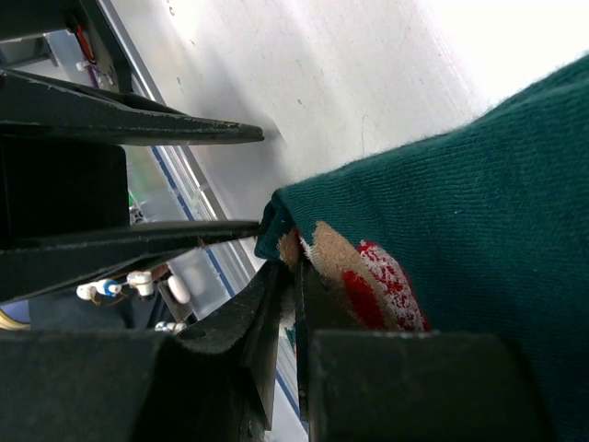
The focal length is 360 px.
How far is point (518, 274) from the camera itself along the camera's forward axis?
59mm

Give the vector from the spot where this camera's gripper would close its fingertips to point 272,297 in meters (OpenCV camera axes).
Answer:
(-0.004, 0.007, -0.031)

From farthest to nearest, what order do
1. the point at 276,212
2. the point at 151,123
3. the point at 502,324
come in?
the point at 276,212
the point at 151,123
the point at 502,324

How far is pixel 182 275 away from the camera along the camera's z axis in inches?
20.93

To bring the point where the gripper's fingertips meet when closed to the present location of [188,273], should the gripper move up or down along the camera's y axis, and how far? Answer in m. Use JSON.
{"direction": "down", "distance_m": 0.054}

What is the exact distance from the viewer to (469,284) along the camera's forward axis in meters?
0.068

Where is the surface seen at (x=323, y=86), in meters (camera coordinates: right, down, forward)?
(0.006, -0.035, 0.096)

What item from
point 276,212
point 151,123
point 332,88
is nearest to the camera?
point 332,88

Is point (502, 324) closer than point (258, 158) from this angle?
Yes

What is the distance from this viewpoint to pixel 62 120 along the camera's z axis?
110mm

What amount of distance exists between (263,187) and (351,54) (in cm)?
8.7

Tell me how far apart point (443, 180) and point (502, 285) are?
0.069ft

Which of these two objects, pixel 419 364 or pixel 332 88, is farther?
pixel 332 88

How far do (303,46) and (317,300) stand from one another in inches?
2.65

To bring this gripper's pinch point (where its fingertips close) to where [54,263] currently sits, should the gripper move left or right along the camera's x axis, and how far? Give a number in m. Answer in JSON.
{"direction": "left", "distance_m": 0.074}

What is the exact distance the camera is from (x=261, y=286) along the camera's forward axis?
0.109 m

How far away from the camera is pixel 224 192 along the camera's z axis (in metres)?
0.215

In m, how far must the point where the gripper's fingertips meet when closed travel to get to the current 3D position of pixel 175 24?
0.118

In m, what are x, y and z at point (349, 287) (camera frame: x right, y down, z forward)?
(0.014, 0.021, 0.109)

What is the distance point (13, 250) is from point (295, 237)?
9.1 cm

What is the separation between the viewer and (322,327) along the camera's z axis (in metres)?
0.078

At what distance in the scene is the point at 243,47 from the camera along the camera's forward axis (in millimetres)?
121

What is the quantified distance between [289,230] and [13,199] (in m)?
0.102

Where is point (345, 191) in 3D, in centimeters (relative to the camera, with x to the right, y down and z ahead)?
(1.1, -0.7, 9.4)

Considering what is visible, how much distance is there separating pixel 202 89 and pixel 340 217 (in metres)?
0.107

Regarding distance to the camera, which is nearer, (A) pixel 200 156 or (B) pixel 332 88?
(B) pixel 332 88

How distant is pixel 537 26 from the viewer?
0.167 feet
